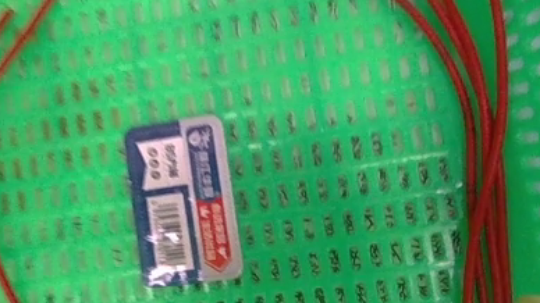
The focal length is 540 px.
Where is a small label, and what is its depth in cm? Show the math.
Pixel: (180, 175)
Edge pixels: (171, 123), (195, 282)
Size in the image = sqrt((195 - 171)**2 + (282 - 123)**2) = 161 px
Physical size ~ 5.4 cm
Distance = focal length * physical size / size in the image = 540 * 5.4 / 161 = 18.1 cm
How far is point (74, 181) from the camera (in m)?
0.190
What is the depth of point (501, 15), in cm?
16.0
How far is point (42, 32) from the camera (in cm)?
19.5
